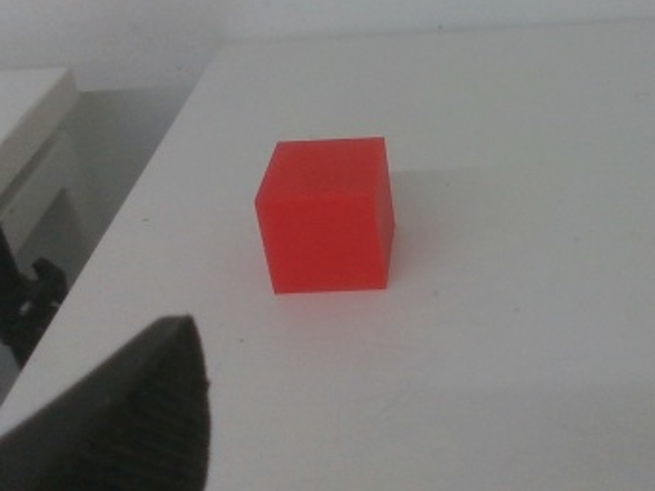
how far left-right is the red cube relative to the hand
I need it in cm. Answer: left: 5.6 cm
I need the approach-axis distance from the fingertips to the red cube. I need it in cm. Answer: 23.0 cm
